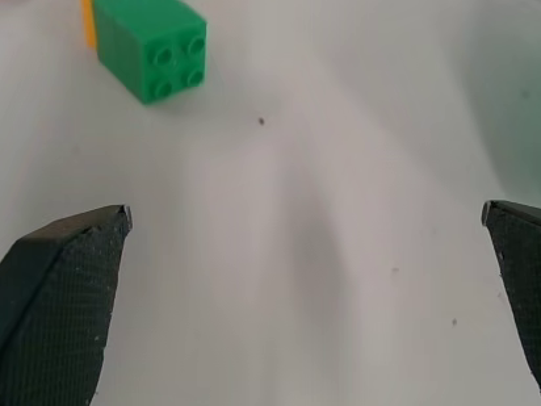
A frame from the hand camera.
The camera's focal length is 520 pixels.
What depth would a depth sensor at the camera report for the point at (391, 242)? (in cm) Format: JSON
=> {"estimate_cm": 19.3}
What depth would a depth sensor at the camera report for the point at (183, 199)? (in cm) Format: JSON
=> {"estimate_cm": 19.6}
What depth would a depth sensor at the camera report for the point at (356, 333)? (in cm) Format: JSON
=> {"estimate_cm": 16.8}
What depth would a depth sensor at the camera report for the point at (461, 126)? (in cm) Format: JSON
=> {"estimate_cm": 24.1}
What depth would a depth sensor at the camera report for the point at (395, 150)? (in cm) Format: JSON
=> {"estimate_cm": 22.6}
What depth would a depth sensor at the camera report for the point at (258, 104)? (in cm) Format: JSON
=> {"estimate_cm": 23.7}
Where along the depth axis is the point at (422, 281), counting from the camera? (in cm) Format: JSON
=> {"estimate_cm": 18.2}
